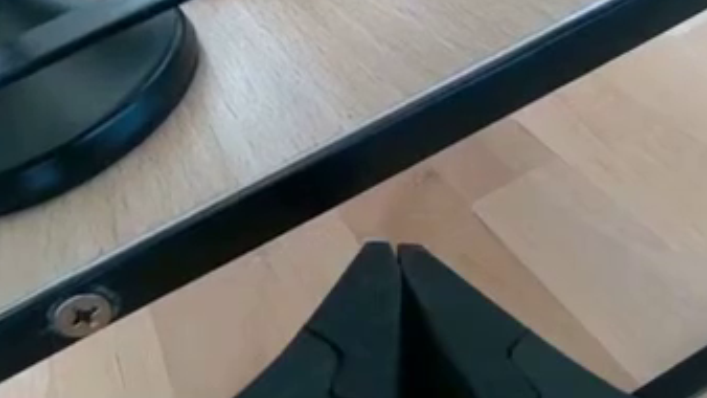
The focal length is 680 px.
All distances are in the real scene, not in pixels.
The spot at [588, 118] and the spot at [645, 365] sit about 5.0 inches from each other.
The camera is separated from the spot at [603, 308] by 9.5 inches.
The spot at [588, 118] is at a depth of 12.2 inches.
